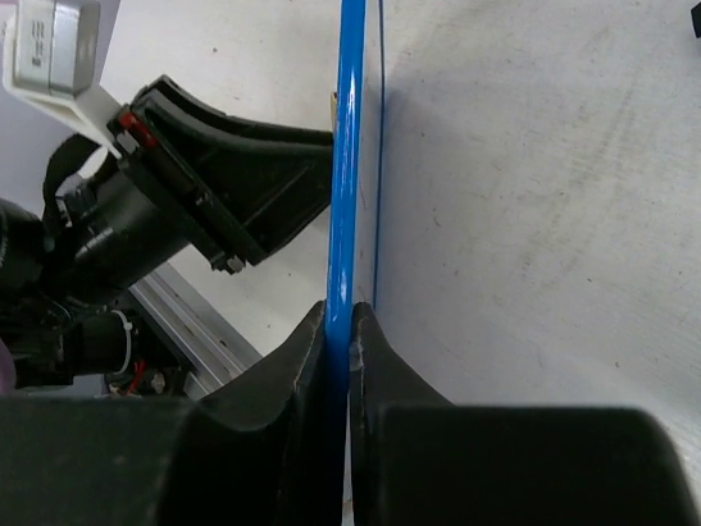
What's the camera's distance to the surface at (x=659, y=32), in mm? ~225 millimetres
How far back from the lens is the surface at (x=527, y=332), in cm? ~25.7 centimetres
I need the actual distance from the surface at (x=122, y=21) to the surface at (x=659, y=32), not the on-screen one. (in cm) ~61.4 centimetres
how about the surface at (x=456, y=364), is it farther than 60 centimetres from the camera no
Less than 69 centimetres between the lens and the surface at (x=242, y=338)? yes
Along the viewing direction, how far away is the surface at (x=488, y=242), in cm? ~27.6 centimetres
